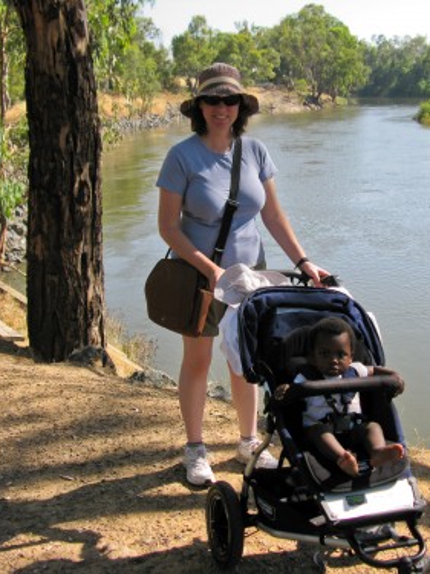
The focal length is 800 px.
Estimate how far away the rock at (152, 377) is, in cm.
593.6
